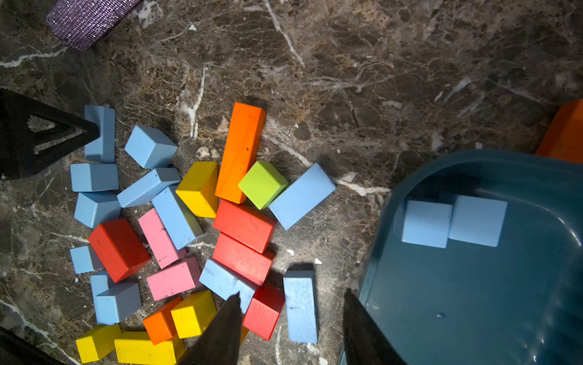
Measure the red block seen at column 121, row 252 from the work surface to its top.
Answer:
3.0 centimetres
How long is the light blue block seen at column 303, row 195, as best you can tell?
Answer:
5.9 centimetres
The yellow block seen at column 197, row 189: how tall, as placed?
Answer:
2.8 centimetres
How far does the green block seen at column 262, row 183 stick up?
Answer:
2.9 centimetres
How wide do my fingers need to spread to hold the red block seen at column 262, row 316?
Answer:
2.9 centimetres
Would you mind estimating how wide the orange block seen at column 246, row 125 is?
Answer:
3.2 centimetres
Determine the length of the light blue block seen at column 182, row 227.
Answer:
6.0 centimetres
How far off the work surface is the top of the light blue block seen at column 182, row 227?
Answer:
1.6 centimetres
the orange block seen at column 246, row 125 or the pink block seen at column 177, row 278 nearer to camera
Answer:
The orange block
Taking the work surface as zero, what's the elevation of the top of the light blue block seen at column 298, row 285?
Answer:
1.6 centimetres
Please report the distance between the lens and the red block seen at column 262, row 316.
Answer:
19.0 centimetres
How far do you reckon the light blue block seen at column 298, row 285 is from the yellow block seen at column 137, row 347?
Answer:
22.4 centimetres
